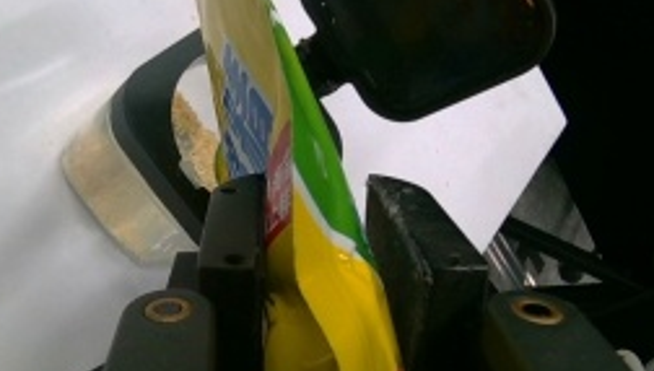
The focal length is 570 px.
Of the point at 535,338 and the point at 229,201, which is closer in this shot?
the point at 535,338

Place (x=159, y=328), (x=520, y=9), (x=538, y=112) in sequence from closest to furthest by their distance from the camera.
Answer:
(x=159, y=328) → (x=520, y=9) → (x=538, y=112)

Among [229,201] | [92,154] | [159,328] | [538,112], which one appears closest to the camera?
[159,328]

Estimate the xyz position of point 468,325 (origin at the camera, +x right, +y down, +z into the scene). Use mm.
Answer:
(20, 20, 81)

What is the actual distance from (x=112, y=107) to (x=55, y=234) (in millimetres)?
77

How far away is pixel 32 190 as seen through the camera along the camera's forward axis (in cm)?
22.1

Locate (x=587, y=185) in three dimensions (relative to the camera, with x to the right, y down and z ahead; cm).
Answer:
(64.3, 0.3, 148.7)

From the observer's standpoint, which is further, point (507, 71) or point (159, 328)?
point (507, 71)

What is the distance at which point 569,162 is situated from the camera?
1481 mm

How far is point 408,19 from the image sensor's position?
0.201 meters

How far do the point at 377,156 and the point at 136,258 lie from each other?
171mm

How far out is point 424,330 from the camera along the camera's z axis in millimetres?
81

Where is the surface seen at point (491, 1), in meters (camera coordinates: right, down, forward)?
(0.051, -0.058, 0.187)

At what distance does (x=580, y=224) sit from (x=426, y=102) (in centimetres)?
158.5

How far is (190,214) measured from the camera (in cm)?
18.0

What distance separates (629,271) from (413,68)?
4.885 ft

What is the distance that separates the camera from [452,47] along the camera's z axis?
0.199 m

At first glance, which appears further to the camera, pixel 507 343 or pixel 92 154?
pixel 92 154

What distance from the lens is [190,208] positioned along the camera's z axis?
17.9 centimetres

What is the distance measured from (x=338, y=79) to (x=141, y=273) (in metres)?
0.121

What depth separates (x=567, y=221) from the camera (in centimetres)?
165.6

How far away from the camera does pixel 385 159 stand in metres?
0.361
